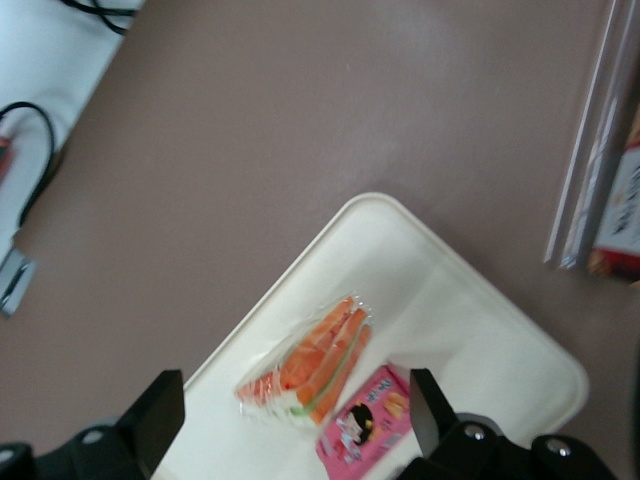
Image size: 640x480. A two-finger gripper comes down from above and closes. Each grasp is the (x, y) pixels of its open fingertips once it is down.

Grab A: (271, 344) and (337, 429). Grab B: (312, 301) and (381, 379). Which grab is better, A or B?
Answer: A

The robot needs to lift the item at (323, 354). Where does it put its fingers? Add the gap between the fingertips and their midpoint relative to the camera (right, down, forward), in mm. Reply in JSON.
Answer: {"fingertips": [[289, 332], [309, 438]], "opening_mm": 89, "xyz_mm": [-20, 117, 308]}

